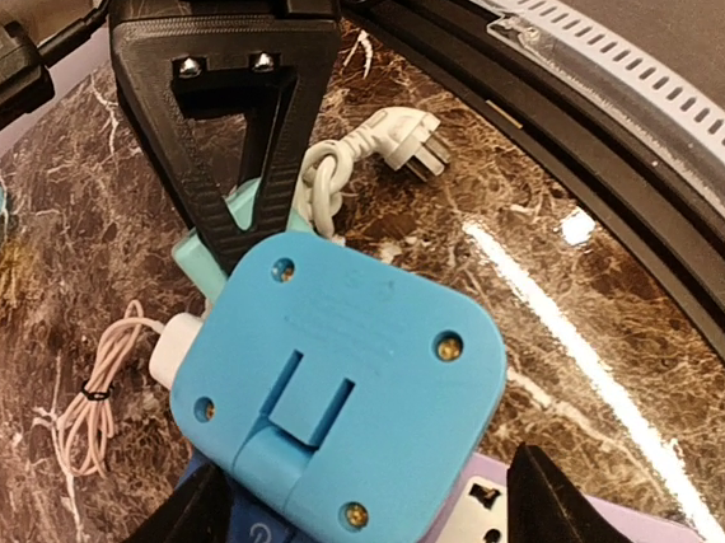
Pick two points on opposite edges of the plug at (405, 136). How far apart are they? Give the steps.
Real size: about 3.2 cm
Edges: (388, 164), (422, 110)
Size in pixels = sqrt((422 - 388)^2 + (164 - 110)^2) = 64 px
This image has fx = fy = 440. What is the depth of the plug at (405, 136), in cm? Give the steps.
Depth = focal length * real size / size in pixels = 440 * 3.2 / 64 = 22.0 cm
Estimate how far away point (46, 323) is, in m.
0.270
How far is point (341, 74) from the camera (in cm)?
28.4
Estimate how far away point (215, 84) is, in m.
0.113
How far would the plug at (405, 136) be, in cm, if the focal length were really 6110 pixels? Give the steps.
Depth = focal length * real size / size in pixels = 6110 * 3.2 / 64 = 305.5 cm
